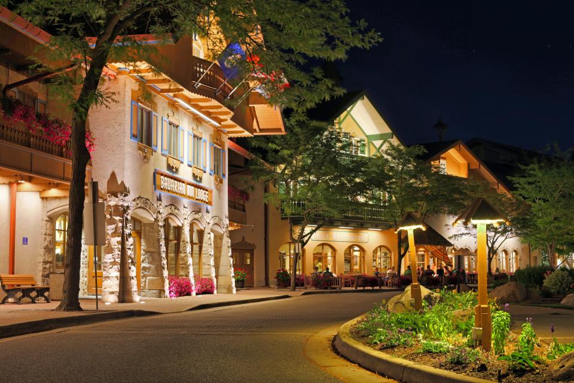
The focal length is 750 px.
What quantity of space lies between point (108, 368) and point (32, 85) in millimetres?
15679

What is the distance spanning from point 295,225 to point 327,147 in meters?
8.67

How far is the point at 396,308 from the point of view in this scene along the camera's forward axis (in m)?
14.5

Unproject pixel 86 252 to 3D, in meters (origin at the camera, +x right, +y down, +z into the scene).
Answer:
(-6.74, 2.04, 25.19)

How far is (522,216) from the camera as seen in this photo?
177ft

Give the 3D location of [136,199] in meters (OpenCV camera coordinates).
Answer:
(-5.06, 0.27, 25.12)

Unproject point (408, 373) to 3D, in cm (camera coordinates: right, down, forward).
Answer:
(135, 202, 831)

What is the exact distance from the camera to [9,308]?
63.1 ft

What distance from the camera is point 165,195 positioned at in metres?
27.9

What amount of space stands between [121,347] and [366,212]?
40.1 m

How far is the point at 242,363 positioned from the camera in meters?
9.88

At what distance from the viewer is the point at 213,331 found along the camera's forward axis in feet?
48.0

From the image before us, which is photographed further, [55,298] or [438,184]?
[438,184]

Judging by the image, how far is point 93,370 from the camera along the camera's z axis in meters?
9.17

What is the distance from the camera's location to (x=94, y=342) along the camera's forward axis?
485 inches

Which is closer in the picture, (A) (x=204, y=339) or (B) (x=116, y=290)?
(A) (x=204, y=339)

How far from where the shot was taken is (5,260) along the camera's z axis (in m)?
23.8

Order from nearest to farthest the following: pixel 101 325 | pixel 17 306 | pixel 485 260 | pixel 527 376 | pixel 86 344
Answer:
1. pixel 527 376
2. pixel 485 260
3. pixel 86 344
4. pixel 101 325
5. pixel 17 306

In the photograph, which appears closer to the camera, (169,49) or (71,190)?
(71,190)

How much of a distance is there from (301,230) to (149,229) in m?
12.9

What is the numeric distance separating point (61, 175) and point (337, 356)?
14403 millimetres

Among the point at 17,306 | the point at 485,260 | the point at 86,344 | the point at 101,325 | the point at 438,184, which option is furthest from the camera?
the point at 438,184

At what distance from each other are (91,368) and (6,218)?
1587 centimetres
